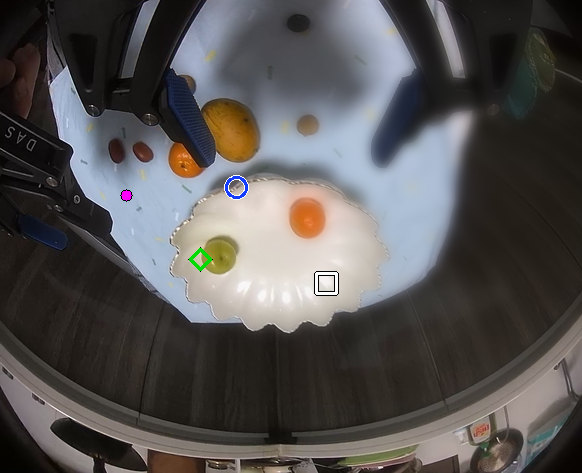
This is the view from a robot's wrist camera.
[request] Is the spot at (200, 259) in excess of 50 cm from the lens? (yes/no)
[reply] No
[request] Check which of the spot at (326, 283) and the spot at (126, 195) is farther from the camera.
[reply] The spot at (326, 283)
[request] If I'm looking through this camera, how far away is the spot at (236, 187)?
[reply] 20.3 cm
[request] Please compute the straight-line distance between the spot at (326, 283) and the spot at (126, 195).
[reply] 33.9 cm
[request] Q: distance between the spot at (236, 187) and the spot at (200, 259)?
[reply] 15.1 cm
